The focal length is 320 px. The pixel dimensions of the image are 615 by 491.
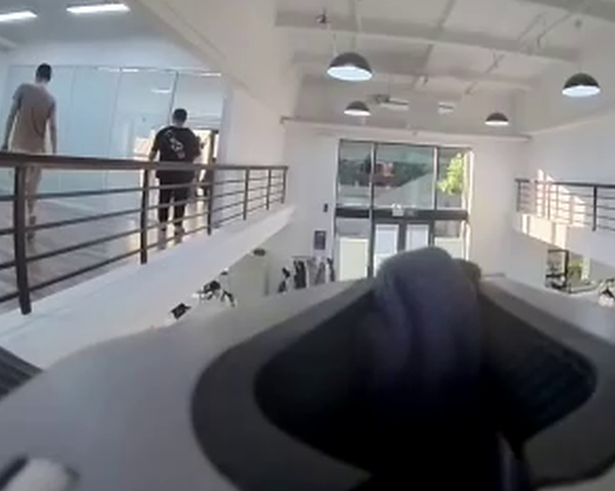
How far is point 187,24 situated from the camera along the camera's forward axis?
2445 millimetres

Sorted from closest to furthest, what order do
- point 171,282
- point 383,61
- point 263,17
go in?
point 171,282 → point 263,17 → point 383,61

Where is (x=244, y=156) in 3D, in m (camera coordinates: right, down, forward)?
(-1.011, -1.318, 4.959)

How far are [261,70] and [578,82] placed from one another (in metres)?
4.39

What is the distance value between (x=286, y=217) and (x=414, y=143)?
324.2 cm

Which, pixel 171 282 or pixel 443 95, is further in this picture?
pixel 443 95

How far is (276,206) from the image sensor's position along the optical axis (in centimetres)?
652.6

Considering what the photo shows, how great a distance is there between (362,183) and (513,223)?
147.04 inches

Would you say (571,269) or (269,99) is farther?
(571,269)

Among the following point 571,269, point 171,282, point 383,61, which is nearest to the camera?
point 171,282

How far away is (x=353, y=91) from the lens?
20.300ft

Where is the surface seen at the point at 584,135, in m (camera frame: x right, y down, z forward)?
(4.622, -1.592, 3.737)

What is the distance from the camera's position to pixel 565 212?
4.54 metres

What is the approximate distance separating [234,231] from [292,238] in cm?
297.9

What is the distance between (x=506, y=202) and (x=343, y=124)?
4298mm

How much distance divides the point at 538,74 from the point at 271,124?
548.3 centimetres

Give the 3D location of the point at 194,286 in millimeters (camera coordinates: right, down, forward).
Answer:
(-1096, 419, 3331)

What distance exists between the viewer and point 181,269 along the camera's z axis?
3.07 m

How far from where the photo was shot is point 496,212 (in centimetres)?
655.3

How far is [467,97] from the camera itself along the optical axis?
5748 mm

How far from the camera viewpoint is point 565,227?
4429 millimetres

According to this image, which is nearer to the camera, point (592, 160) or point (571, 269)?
point (592, 160)

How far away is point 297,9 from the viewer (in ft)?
12.85
